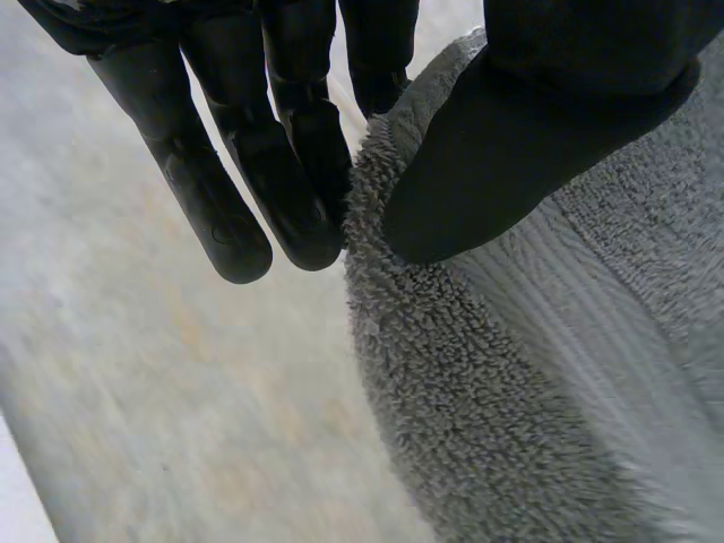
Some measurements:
> Is pixel 32,507 nearer to the camera than pixel 87,229, or the other way round?
pixel 32,507
> How far does pixel 178,410 lie from the point of view of this shot, in centimeters?
approx. 52.1 cm
> Work out how far pixel 13,335 is from pixel 178,410. Report lengths in centimeters.
approx. 22.3 cm
> how far away is pixel 71,471 from the camera in this shot
Report lengths in centimeters.
approx. 49.9 cm
> How far away does pixel 192,396 sit from the point where this was shot, in centimeters?
approx. 52.6 cm
> Tell me the distance from the viewpoint to pixel 27,310. Report lengths in centimeters.
approx. 54.1 cm
> Pixel 13,335 is how far from the camera, in centimeters?
approx. 53.3 cm
